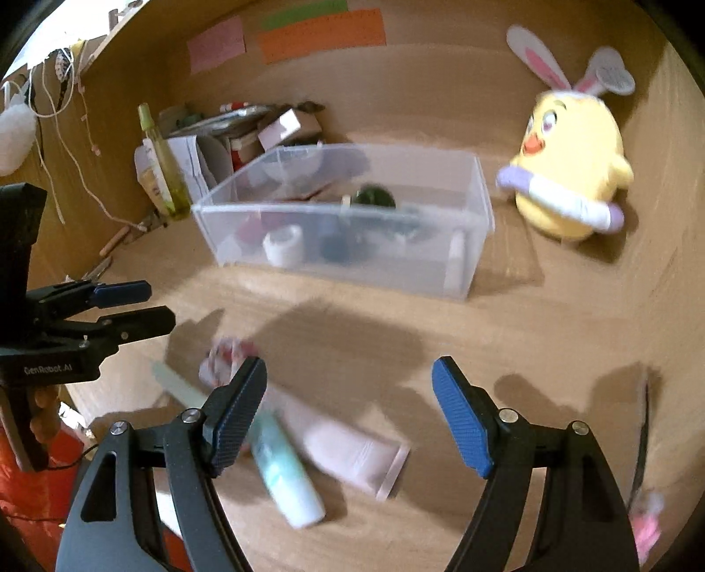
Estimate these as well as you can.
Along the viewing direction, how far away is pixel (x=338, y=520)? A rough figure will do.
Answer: Approximately 11 cm.
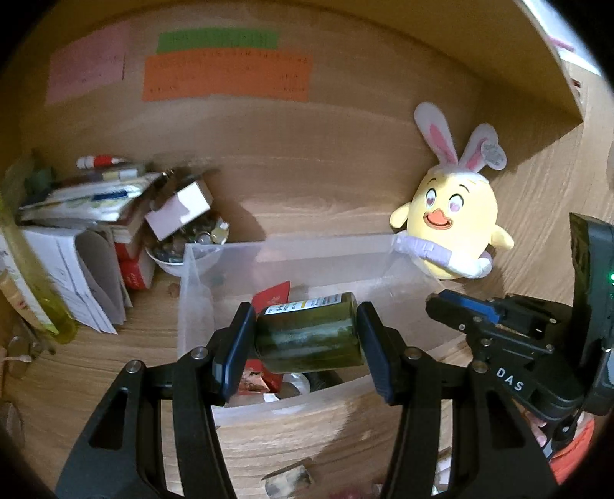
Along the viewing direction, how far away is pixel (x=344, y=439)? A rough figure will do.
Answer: Approximately 16 cm.
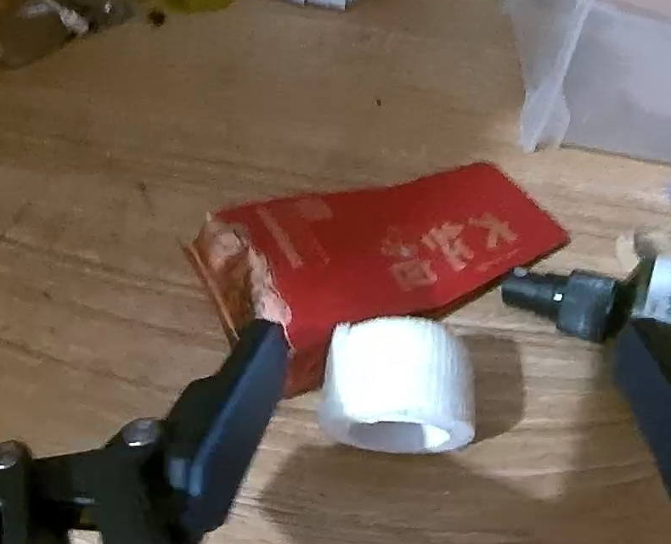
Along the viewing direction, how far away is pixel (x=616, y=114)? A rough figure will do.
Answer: Approximately 20 cm.
